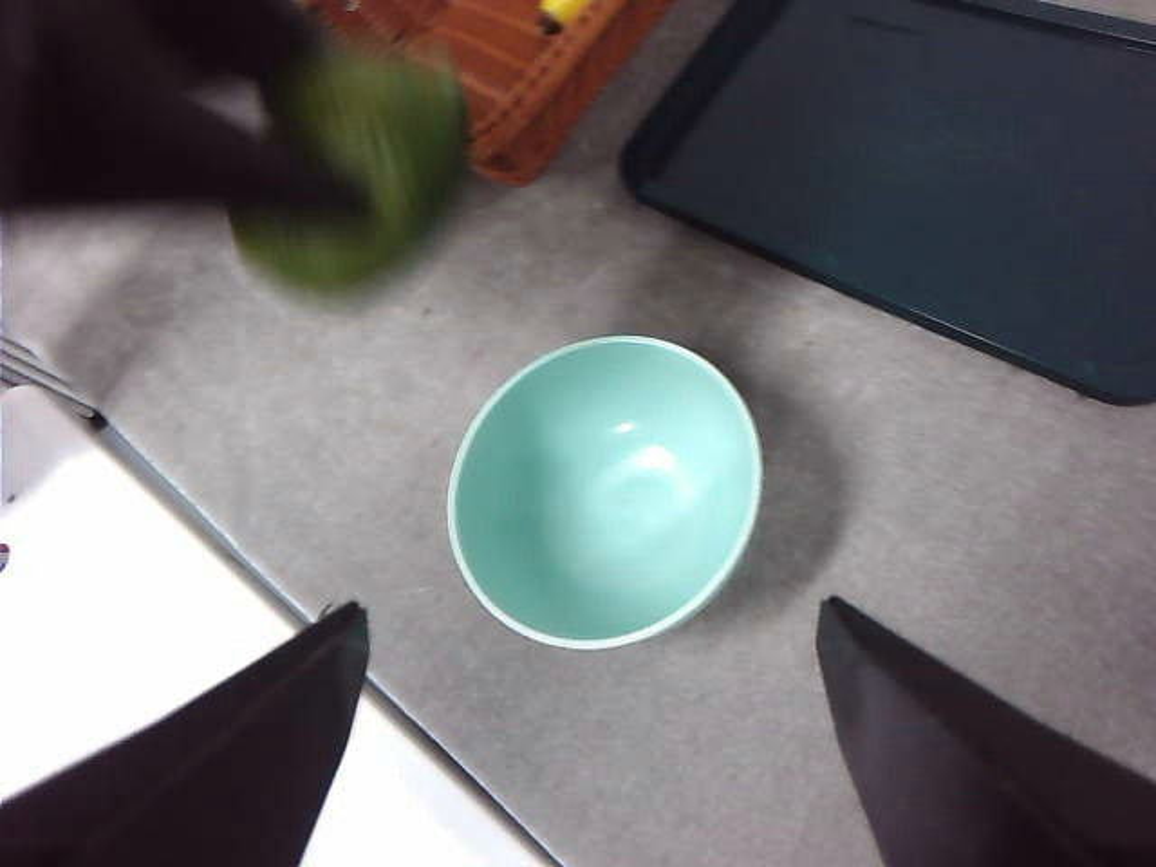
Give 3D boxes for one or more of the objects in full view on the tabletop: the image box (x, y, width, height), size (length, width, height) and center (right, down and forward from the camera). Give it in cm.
- mint green bowl: [448, 336, 314, 312], [11.8, 11.3, 5.5], [1.5, 2.7, 32.4] cm

